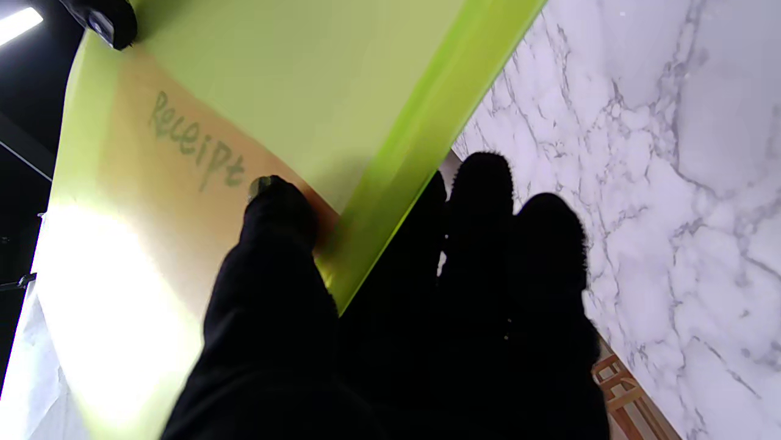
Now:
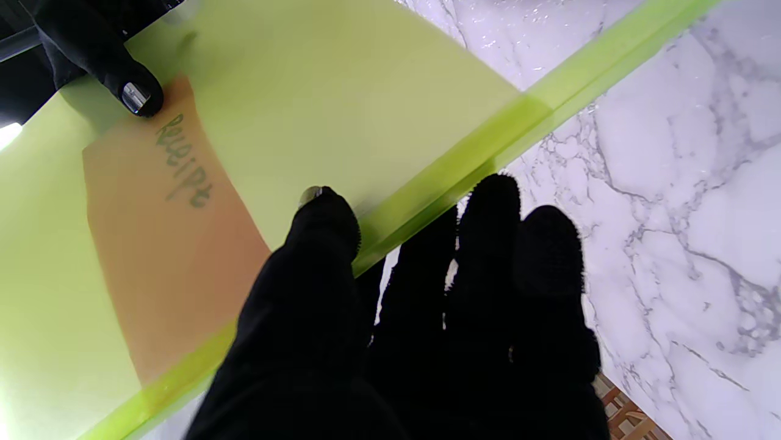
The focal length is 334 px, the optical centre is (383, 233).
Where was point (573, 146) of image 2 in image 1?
[643, 116]
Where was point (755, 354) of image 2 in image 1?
[780, 369]
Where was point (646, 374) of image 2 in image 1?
[655, 357]
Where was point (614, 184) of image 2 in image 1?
[680, 169]
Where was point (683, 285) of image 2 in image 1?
[726, 288]
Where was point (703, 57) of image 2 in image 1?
out of view
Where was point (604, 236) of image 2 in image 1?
[651, 221]
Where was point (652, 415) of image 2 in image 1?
[649, 392]
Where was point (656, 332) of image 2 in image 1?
[679, 324]
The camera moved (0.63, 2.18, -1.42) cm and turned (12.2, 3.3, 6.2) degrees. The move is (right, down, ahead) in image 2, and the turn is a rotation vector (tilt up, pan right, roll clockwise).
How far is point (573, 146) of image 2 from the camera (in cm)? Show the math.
Same point in image 1: (643, 116)
Lens distortion: small
Without the rotation = (643, 116) rotated by (-12.2, -3.3, -6.2) degrees = (591, 171)
Shift in y = 171 - 146 = 25 px
Pixels from centre = 171 - 233 = -62 px
Depth = (focal length * move down - pixels from centre * move ahead) / shift = (334 * 2.18 - (-62) * (-1.42)) / 25 = (728.12 - 88.04) / 25 = 640.08 / 25 = 25.6 cm
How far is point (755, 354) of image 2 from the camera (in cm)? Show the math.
Same point in image 1: (780, 369)
Lens distortion: too large to triangulate
Estimated depth ≈ 20.7 cm
